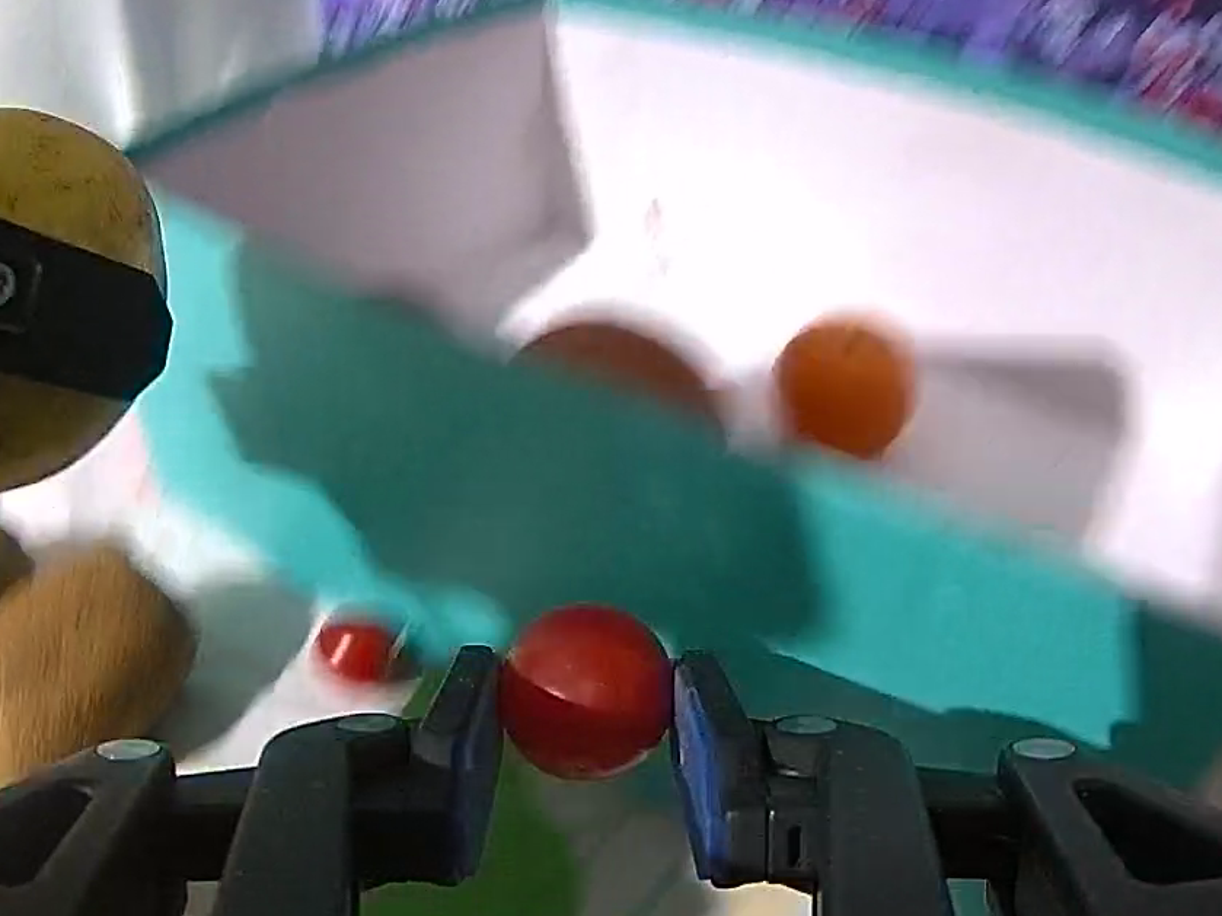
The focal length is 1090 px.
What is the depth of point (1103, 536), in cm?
30.1
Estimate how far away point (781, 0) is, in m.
0.418
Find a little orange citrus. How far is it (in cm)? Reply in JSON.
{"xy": [844, 386], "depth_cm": 31.4}
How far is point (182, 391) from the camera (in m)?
0.275
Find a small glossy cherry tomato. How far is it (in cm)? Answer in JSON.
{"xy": [586, 692], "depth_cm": 11.7}
